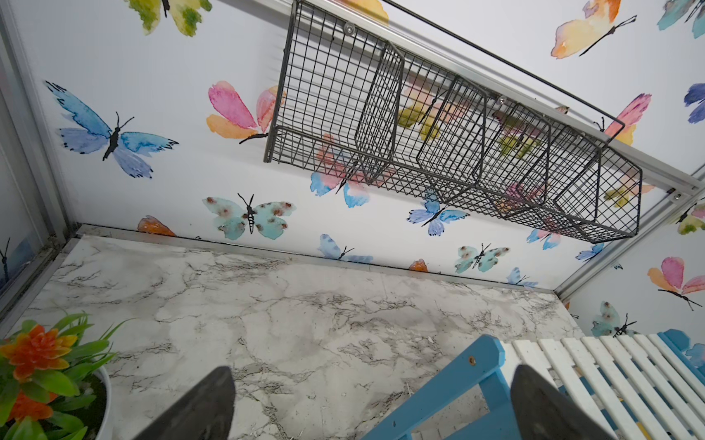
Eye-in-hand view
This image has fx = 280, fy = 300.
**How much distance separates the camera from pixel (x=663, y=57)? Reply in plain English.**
About 42.1 cm.

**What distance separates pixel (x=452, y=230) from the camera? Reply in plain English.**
The depth is 61.2 cm.

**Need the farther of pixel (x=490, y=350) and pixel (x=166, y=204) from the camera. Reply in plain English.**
Pixel (x=166, y=204), it's more distant.

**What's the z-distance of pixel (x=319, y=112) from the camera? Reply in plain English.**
39.8 cm from the camera.

